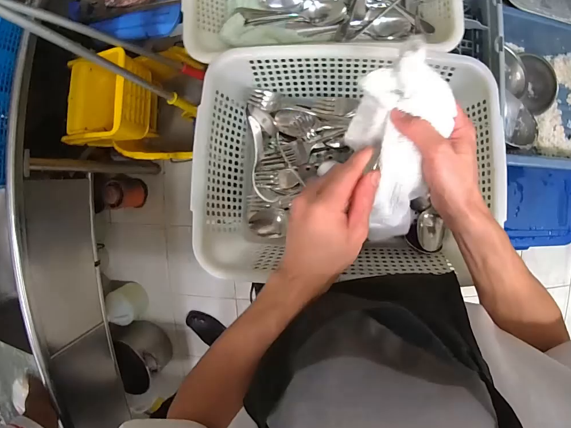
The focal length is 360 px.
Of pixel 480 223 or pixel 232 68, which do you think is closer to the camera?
pixel 480 223

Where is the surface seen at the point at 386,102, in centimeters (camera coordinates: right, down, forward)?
(9.8, -10.9, 32.6)

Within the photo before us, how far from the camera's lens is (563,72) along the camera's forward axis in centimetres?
71.7

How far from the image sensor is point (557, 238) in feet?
2.701

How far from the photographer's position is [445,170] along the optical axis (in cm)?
30.2

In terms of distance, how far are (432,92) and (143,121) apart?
35.39 inches

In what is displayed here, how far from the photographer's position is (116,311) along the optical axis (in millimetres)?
1342

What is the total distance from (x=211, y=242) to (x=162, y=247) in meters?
1.191

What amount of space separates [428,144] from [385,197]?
86 millimetres

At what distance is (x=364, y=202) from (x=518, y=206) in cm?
76.2

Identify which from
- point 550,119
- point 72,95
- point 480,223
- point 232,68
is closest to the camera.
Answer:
point 480,223

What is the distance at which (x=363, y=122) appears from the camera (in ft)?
1.170

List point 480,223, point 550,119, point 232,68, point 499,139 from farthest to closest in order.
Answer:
point 550,119 > point 232,68 > point 499,139 > point 480,223

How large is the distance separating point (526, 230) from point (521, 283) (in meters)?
0.679

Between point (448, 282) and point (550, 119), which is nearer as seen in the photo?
point (448, 282)

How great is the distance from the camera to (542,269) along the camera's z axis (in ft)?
4.160

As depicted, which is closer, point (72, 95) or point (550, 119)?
point (550, 119)

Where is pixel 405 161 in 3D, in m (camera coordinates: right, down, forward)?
(0.118, -0.052, 0.334)

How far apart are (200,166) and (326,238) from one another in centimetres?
21.0

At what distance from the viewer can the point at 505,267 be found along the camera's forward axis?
0.310 metres

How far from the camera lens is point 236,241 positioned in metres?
0.508

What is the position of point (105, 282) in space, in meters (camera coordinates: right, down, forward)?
(-0.852, 0.328, 1.499)

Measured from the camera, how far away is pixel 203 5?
468 mm
